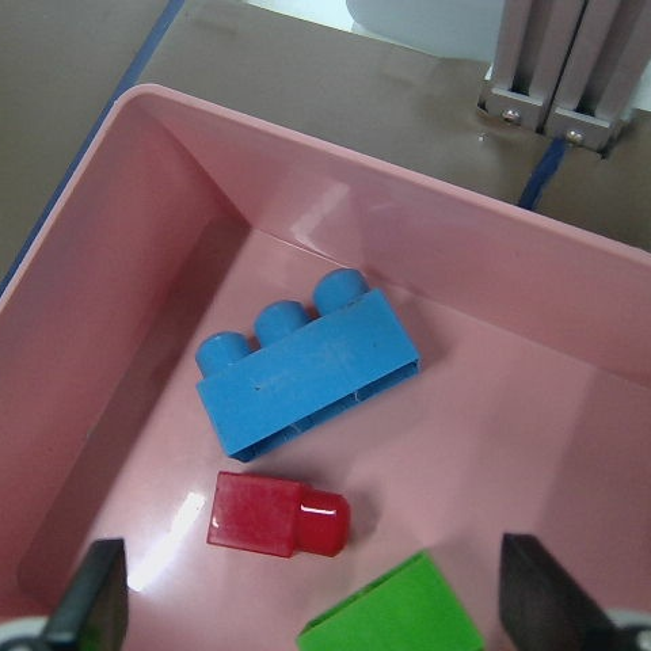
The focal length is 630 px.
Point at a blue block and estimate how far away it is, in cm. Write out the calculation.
Pixel: (312, 369)
Endpoints: (207, 410), (394, 312)
Size in the image = √((394 − 207)² + (410 − 312)²) = 211 px
Actual size ≈ 9.5 cm
Distance from the camera = focal length × actual size / size in the image = 630 × 9.5 / 211 = 28.4 cm
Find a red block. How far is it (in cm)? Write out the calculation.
Pixel: (262, 514)
Endpoints: (213, 506), (347, 528)
Size in the image = √((347 − 213)² + (528 − 506)²) = 136 px
Actual size ≈ 5.8 cm
Distance from the camera = focal length × actual size / size in the image = 630 × 5.8 / 136 = 26.9 cm
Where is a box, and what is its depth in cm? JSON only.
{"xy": [545, 419], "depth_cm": 28.5}
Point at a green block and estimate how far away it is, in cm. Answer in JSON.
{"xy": [406, 610], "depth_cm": 24.7}
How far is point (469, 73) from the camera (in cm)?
34.0
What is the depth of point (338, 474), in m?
0.302
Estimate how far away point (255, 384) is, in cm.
28.5
